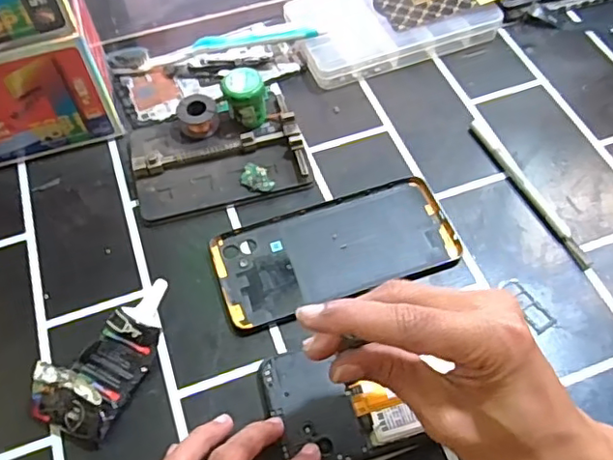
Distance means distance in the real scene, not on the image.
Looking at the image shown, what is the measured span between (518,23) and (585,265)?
0.246m

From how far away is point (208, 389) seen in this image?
356mm

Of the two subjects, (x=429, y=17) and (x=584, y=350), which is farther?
(x=429, y=17)

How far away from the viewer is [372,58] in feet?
1.634

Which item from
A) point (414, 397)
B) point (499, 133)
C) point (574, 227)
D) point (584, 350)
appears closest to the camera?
point (414, 397)

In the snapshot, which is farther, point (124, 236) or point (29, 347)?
point (124, 236)

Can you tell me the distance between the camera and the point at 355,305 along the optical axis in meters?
0.240

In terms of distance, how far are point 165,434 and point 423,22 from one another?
0.378 meters

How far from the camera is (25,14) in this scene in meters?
0.363

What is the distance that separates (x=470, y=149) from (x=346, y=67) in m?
0.129

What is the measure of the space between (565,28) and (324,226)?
0.303 metres

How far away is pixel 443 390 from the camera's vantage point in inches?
10.20

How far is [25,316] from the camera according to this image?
38.2 cm

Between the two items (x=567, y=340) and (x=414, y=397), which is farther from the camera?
(x=567, y=340)

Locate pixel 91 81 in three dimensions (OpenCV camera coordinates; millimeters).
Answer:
(-154, -106, 418)

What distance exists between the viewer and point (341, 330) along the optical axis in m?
0.236

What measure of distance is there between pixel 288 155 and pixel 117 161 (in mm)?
134

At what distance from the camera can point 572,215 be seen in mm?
415

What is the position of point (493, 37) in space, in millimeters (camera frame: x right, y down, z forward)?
(166, -171, 517)

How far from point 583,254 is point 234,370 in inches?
9.69

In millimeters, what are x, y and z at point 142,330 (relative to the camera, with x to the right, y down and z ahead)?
(-100, 62, 357)

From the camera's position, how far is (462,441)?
0.826ft

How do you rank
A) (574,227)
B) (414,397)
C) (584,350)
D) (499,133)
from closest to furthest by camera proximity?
(414,397)
(584,350)
(574,227)
(499,133)
